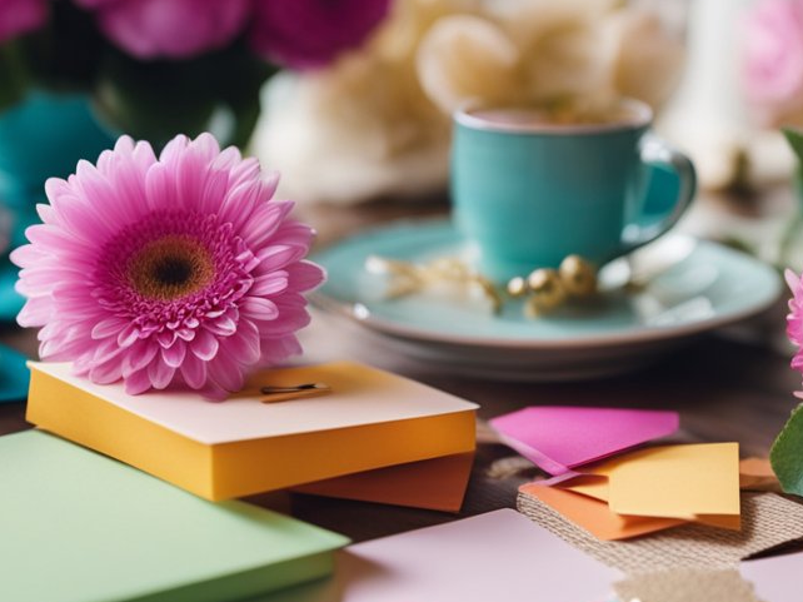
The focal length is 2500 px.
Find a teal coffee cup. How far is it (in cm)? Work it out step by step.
Position in the image: (563, 185)
Edge pixels: (450, 192), (694, 183)
Size in the image = √((694 - 450)² + (192 - 183)²) = 244 px
Physical size ≈ 8.2 cm
Distance = focal length · physical size / size in the image = 2500 · 8.2 / 244 = 84.0 cm
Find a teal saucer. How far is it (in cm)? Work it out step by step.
Position in the image: (558, 338)
Edge pixels: (312, 297), (778, 302)
Size in the image = √((778 - 312)² + (302 - 297)²) = 466 px
Physical size ≈ 15.4 cm
Distance = focal length · physical size / size in the image = 2500 · 15.4 / 466 = 82.6 cm
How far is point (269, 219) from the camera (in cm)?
72.9
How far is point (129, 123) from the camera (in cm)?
94.7
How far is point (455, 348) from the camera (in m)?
0.80
